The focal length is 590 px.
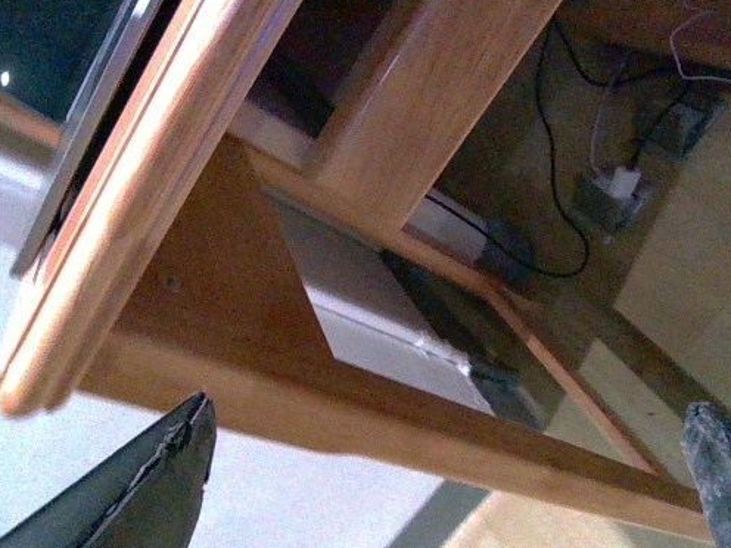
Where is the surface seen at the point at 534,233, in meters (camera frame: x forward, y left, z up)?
(1.039, -0.301, 0.072)

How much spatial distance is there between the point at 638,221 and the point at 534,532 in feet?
1.620

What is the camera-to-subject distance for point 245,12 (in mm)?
179

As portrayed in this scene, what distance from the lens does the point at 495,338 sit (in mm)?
987

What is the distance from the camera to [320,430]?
300 mm

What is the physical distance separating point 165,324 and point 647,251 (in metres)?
0.788

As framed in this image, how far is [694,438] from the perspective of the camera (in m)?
0.094

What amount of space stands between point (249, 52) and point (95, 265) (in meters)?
0.087

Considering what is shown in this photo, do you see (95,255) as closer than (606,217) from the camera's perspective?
Yes

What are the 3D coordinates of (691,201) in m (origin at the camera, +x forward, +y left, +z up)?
(0.827, -0.472, 0.106)

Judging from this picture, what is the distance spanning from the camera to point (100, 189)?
200mm

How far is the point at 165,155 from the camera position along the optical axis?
0.628ft

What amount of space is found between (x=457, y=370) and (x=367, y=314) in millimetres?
176

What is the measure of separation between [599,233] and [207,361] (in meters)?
0.824

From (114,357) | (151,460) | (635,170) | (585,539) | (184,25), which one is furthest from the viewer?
(635,170)

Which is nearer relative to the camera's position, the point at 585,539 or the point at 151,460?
the point at 151,460

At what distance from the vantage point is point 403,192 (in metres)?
0.233

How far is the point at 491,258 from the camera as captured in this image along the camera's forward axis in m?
0.964

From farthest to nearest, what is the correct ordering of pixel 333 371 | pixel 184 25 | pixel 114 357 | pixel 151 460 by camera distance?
pixel 333 371 → pixel 114 357 → pixel 184 25 → pixel 151 460

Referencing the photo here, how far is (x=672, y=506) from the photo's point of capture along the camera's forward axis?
0.517 m

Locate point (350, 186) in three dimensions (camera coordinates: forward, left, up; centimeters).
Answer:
(22.7, 0.6, 3.3)

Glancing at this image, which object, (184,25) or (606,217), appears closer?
(184,25)

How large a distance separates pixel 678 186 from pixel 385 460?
731 millimetres
